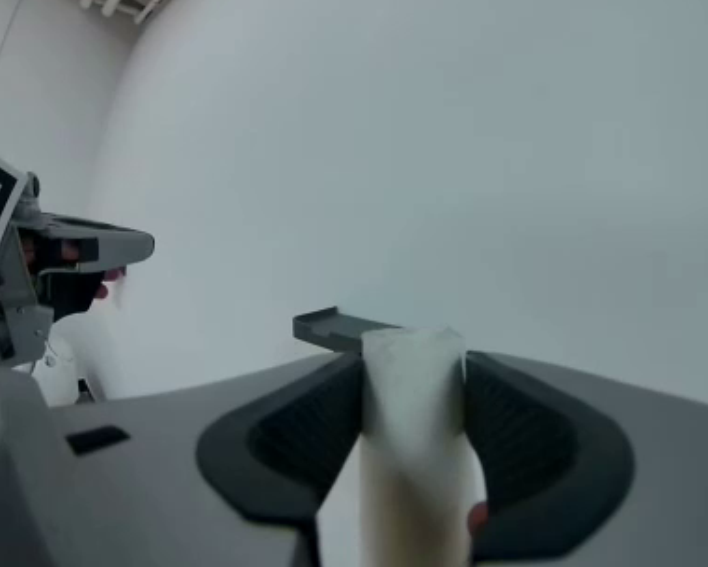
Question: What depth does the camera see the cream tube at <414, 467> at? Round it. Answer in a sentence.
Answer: Measured from the camera, the cream tube at <414, 467> is 0.11 metres away.

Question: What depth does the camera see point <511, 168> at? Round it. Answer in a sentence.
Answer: Measured from the camera, point <511, 168> is 0.25 metres away.

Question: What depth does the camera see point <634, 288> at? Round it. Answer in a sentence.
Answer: Measured from the camera, point <634, 288> is 0.20 metres away.

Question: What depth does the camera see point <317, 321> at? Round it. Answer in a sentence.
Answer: Measured from the camera, point <317, 321> is 0.35 metres away.

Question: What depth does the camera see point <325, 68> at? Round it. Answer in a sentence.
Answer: Measured from the camera, point <325, 68> is 0.38 metres away.

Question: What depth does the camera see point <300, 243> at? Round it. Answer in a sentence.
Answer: Measured from the camera, point <300, 243> is 0.42 metres away.

